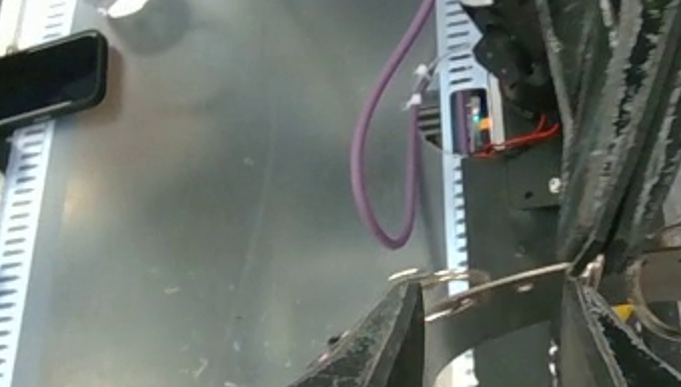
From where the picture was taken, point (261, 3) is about 77 centimeters away.
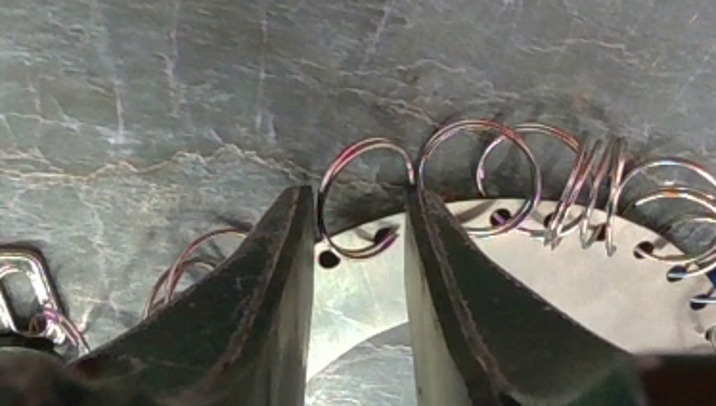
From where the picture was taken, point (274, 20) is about 14 centimeters away.
